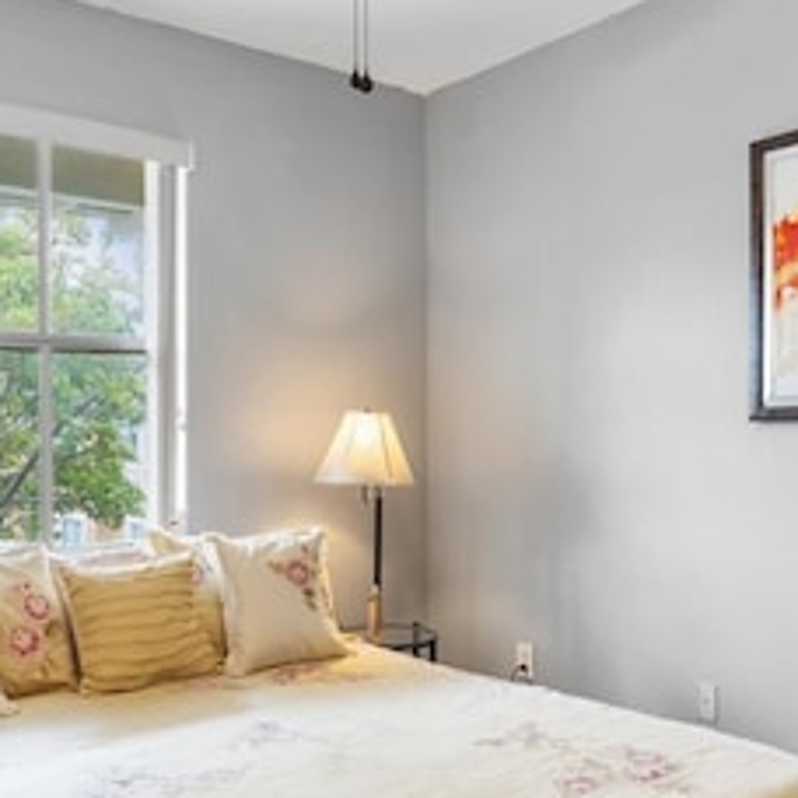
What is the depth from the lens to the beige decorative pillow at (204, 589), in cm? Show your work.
Edge pixels: (152, 529), (224, 661)
Physical size parallel to the image plane ≈ 42.3 cm
Size in pixels = √((224 - 152)² + (661 - 529)²) = 150 px
Focal length ≈ 1030 px
Distance = focal length × physical size / size in pixels = 1030 × 42.3 / 150 = 290.5 cm
